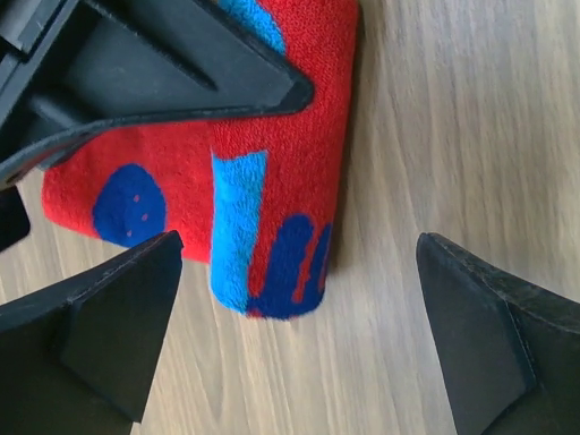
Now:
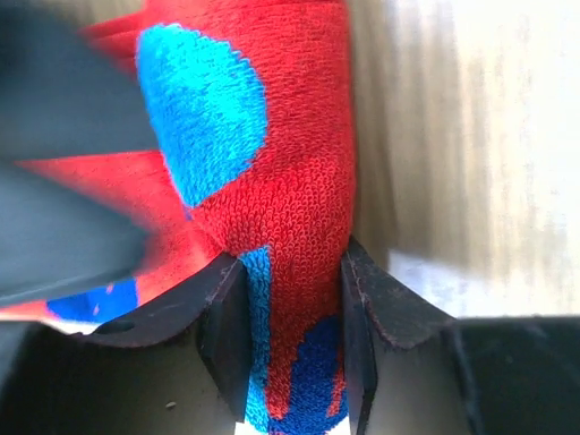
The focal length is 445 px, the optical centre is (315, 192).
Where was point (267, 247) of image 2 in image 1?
moved
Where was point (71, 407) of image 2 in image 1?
on the gripper
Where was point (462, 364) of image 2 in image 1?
on the gripper
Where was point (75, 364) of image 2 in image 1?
on the gripper
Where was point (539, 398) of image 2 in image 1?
on the gripper
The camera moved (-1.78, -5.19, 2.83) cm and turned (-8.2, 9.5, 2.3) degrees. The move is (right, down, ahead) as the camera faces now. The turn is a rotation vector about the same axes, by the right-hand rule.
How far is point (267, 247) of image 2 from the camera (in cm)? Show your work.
In image 1: it moved, so can't triangulate
Depth ≈ 11.6 cm
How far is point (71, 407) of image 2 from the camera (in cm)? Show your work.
In image 1: it moves with the camera, so can't triangulate
Depth ≈ 4.3 cm
